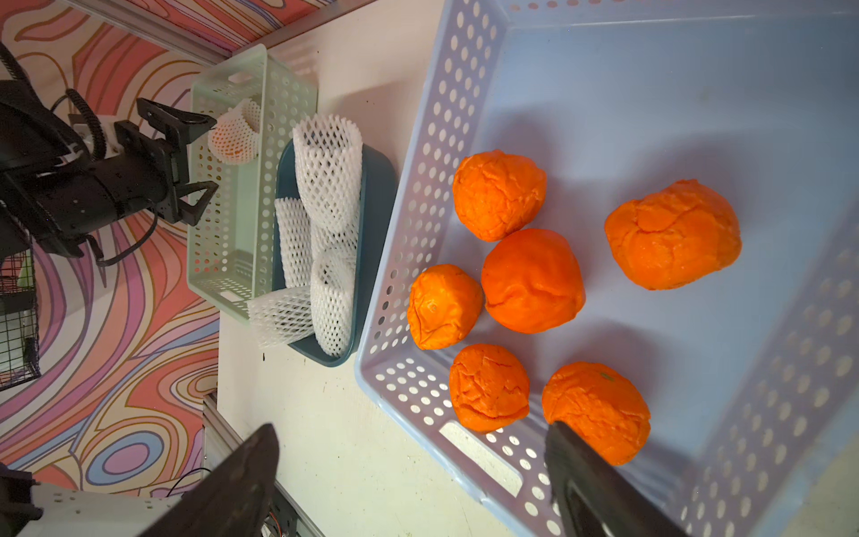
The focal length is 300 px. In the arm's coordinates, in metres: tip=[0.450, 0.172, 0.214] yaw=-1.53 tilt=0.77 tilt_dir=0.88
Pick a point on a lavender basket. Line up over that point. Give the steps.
Lavender basket: at (394, 260)
Spot straight below the gripper: (553, 337)
Error right in the image ≈ -0.118 m
Error up in the image ≈ 0.060 m
Image right, in the arm's axes = (cos(yaw), sin(yaw)) = (cos(-1.53), sin(-1.53)) = (0.041, -0.999)
Image up, in the arm's axes = (-sin(yaw), cos(yaw)) = (0.999, 0.041)
Move = error right * image right + error up * image up = -0.118 * (0.041, -0.999) + 0.060 * (0.999, 0.041) = (0.055, 0.120) m
Target = tip + move = (0.450, 0.172) + (0.055, 0.120) = (0.505, 0.292) m
Distance to move = sqrt(0.055^2 + 0.120^2) = 0.132 m
Lined up before the move (within 0.02 m)? 0.132 >= 0.02, so no
